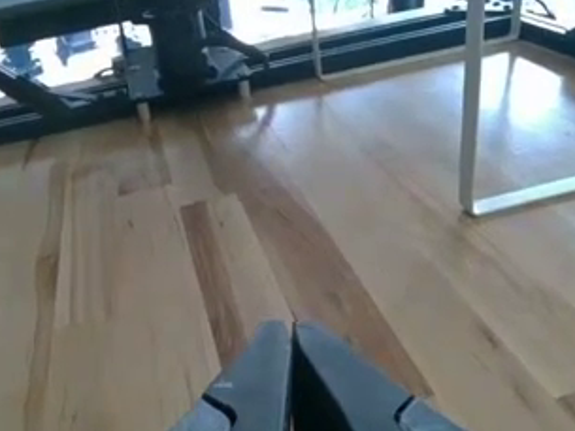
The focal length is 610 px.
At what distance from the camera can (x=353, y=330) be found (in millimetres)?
316

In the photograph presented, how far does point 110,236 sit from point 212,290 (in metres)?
0.11

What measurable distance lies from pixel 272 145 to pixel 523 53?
30.6cm

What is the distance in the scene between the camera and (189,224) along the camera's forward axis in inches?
16.87

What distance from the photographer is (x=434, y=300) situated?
0.33m

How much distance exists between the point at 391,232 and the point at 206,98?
33.2 centimetres

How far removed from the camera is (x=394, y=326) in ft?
1.03

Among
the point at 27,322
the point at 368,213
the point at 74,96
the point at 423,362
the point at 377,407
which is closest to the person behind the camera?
the point at 377,407

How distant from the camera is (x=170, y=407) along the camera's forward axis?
280 mm

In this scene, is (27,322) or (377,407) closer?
(377,407)

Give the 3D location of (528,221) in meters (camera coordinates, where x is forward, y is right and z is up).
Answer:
(0.387, 0.146, -0.004)

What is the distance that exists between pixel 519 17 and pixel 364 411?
710 mm

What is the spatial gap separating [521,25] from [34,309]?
1.963 feet

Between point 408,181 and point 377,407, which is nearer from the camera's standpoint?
point 377,407

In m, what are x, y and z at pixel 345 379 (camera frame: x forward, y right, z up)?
(0.080, 0.007, -0.022)

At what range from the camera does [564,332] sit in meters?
0.30

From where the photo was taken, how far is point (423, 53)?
70.3 cm

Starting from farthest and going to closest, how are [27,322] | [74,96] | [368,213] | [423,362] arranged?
[74,96]
[368,213]
[27,322]
[423,362]

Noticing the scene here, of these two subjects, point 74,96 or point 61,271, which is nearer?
point 61,271

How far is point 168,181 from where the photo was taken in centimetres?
49.3

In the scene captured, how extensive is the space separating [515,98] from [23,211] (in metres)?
0.43

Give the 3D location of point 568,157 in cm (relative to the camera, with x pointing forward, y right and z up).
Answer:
(45.2, 19.7, 4.1)

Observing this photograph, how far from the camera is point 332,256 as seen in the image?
37.5 cm
